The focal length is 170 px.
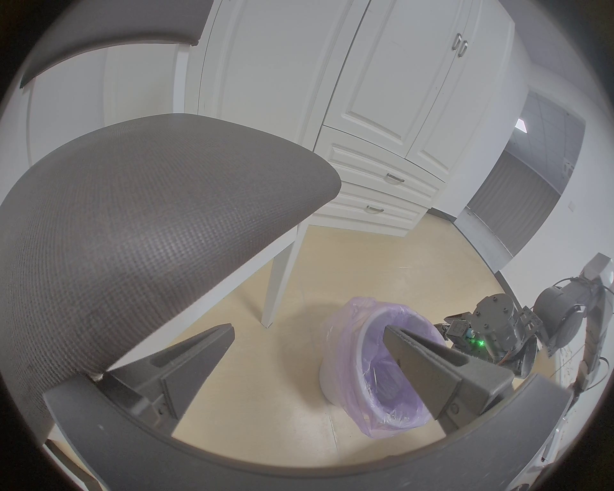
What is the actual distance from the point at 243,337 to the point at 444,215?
248.2cm

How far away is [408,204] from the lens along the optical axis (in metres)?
0.803

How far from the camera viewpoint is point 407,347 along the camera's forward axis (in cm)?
6.6

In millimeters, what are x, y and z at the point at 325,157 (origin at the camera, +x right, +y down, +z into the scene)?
(67, -325, 562)

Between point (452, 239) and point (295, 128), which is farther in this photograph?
point (452, 239)

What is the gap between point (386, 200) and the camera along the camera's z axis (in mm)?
763

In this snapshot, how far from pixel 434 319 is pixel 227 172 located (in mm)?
913

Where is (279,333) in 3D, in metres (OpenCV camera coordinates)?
(-0.077, 0.246, 0.431)

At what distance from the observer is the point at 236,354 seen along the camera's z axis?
35.5 cm

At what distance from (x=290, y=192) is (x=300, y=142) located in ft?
1.732

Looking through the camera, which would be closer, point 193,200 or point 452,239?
point 193,200

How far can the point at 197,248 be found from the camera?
0.049 metres

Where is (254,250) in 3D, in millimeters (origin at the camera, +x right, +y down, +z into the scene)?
(-24, 2, 73)

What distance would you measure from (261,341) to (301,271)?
284 mm

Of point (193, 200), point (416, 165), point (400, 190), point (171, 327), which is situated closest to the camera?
point (193, 200)

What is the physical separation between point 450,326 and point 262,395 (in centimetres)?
57.0

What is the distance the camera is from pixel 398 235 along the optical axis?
3.292 ft

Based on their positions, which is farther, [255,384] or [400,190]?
[400,190]

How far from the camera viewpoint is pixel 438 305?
68.4 cm

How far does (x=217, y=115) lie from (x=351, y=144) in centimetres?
46.3

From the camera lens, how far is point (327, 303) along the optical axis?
54.4cm

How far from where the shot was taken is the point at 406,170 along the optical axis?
2.114 ft

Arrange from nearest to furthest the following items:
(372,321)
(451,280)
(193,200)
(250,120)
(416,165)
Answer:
(193,200) < (372,321) < (250,120) < (416,165) < (451,280)
